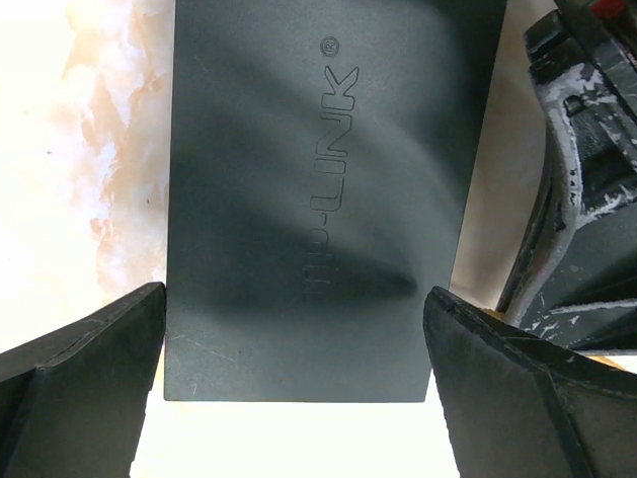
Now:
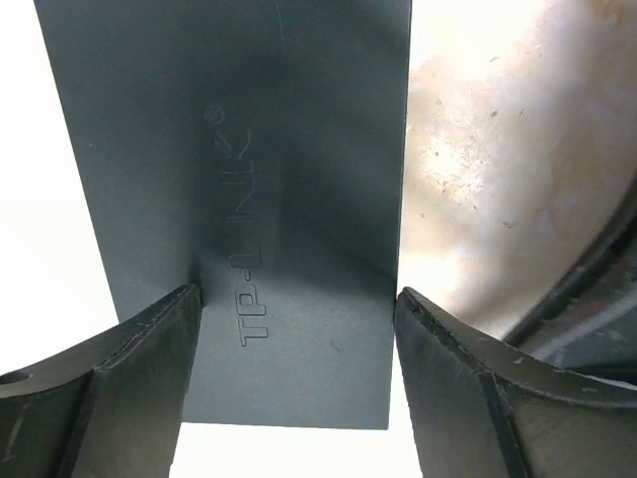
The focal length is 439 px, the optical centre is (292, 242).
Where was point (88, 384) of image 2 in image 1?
on the gripper
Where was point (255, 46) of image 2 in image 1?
out of view
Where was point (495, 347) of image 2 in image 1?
on the gripper
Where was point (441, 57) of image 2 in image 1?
out of view
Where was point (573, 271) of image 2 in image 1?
moved
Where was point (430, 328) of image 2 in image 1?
on the gripper
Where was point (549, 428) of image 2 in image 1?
on the gripper
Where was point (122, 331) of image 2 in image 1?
on the gripper
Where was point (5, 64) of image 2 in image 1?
out of view
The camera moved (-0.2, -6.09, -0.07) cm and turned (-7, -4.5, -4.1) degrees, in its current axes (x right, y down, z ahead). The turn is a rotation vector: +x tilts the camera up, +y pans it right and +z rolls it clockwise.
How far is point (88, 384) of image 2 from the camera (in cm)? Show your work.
In image 1: it moves with the camera, so can't triangulate
Depth by eye ≈ 7.2 cm
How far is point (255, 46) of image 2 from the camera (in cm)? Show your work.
In image 1: out of view, so can't triangulate
Depth by eye ≈ 11.3 cm
